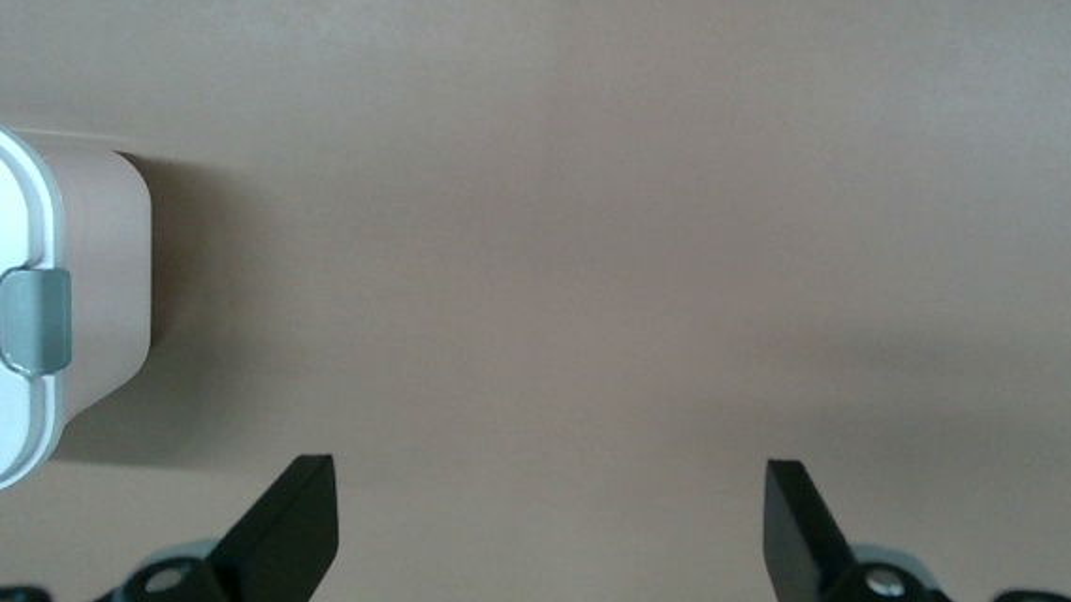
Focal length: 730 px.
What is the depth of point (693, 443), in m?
0.598
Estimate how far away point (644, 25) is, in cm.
56.0
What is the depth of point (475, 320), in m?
0.588
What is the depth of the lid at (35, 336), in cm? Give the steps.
Actual size ~ 19.6 cm
Endpoints: (35, 155), (35, 467)
Apparent size = 467 - 155 = 312 px
Depth = focal length * actual size / apparent size = 730 * 19.6 / 312 = 45.9 cm
